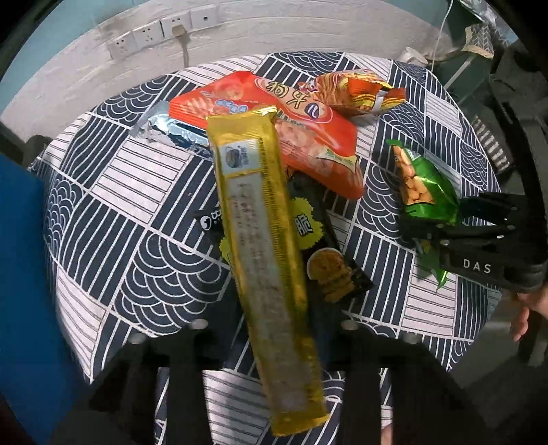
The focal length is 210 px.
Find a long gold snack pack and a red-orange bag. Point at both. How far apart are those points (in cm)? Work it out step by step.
Long gold snack pack: pixel (259, 229), depth ~ 9.4 cm
Red-orange bag: pixel (316, 138), depth ~ 13.8 cm
Difference across the image ~ 7.6 cm
Depth difference = 13.8 - 9.4 = 4.4 cm
Total distance = sqrt(difference across the image**2 + depth difference**2) = sqrt(7.6**2 + 4.4**2) = 8.8 cm
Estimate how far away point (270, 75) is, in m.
0.178
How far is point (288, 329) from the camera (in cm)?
9.4
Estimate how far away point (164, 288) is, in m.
0.133
